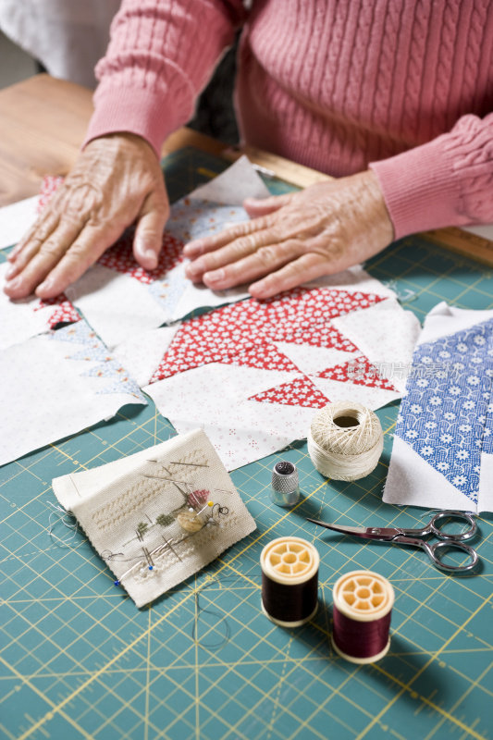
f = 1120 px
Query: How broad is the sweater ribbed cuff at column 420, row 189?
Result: 2.5 inches
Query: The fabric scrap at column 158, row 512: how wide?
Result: 4.0 inches
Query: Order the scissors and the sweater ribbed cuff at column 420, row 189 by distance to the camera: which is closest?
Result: the scissors
